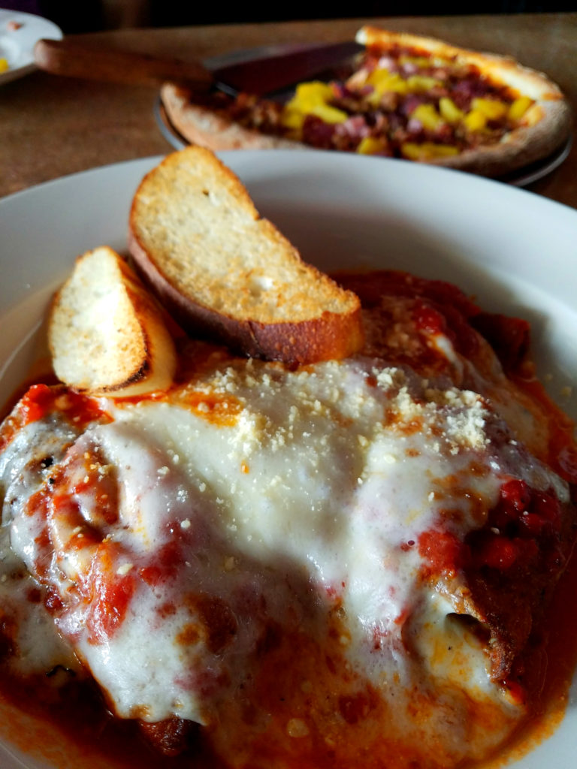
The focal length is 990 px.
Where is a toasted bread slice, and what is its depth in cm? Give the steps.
Location: (234, 266)
Endpoints: (140, 185), (345, 356)
Span in the image = sqrt((345 - 140)^2 + (356 - 185)^2) = 267 px
Physical span ≈ 12.3 cm
Distance = focal length * physical span / span in the image = 990 * 12.3 / 267 = 45.6 cm
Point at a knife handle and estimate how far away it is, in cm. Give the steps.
Location: (117, 65)
Endpoints: (34, 55), (212, 77)
Span in the image = sqrt((212 - 34)^2 + (77 - 55)^2) = 179 px
Physical span ≈ 10.8 cm
Distance = focal length * physical span / span in the image = 990 * 10.8 / 179 = 59.7 cm
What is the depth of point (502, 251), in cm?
49.0
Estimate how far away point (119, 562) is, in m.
0.374
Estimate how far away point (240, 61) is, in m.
0.660
